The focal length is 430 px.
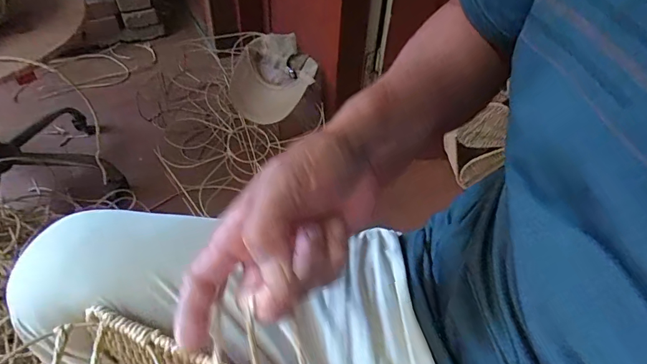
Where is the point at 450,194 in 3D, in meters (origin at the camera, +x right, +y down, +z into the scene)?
(0.307, 0.031, 1.041)

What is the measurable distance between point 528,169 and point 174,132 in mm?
964

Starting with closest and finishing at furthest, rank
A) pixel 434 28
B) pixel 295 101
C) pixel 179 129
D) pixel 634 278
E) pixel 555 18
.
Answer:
1. pixel 634 278
2. pixel 555 18
3. pixel 434 28
4. pixel 295 101
5. pixel 179 129

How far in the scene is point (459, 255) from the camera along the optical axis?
1.116 feet

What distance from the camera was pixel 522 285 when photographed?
0.890ft

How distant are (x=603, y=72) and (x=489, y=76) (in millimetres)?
161

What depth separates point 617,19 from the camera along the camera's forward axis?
224mm

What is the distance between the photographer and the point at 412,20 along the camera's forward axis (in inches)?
35.72

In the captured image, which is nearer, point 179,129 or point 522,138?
point 522,138

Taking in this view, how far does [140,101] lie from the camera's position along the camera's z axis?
1126mm

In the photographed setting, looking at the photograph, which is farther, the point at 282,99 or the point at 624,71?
the point at 282,99

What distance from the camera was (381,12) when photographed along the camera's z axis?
0.872 meters

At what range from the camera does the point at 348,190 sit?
0.917ft

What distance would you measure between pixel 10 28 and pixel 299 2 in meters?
0.640

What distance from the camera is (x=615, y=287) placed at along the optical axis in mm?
224

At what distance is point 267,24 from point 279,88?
1197mm

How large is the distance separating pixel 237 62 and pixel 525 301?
866mm

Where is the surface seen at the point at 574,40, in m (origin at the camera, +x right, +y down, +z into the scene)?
(0.145, -0.082, 0.249)

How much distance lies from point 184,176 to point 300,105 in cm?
30.5

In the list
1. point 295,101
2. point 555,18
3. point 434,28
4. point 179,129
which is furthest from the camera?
point 179,129

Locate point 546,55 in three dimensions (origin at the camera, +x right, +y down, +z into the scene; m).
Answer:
(0.139, -0.079, 0.269)

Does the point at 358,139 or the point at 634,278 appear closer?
the point at 634,278

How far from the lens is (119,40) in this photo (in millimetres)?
1317
